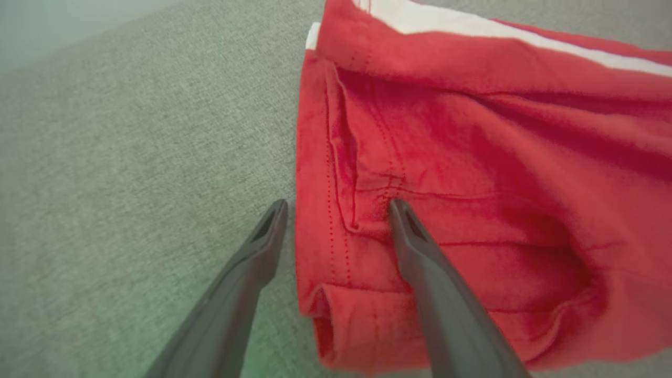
**please estimate depth for the surface at column 191, row 297**
It's 9.0 cm away.

**please estimate depth for the red cloth at column 473, row 158**
It's 10.9 cm away.

**please estimate depth for the surface at column 305, row 26**
It's 14.5 cm away.

**please estimate depth for the surface at column 190, row 199**
It's 10.2 cm away.

**please estimate depth for the surface at column 375, row 238**
It's 10.2 cm away.

